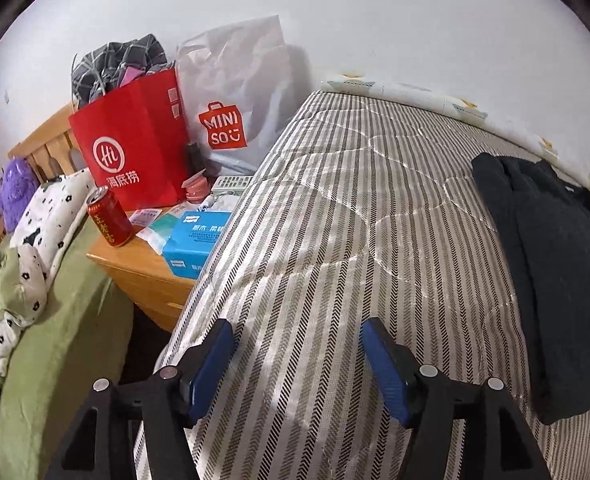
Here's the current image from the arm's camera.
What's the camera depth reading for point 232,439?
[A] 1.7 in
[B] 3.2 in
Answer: B
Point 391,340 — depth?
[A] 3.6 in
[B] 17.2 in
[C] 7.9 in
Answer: A
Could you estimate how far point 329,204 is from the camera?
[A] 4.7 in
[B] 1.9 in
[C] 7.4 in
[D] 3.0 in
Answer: C
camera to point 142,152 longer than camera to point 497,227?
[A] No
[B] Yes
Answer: B
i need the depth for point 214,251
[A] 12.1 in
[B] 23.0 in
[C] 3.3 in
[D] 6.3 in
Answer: D
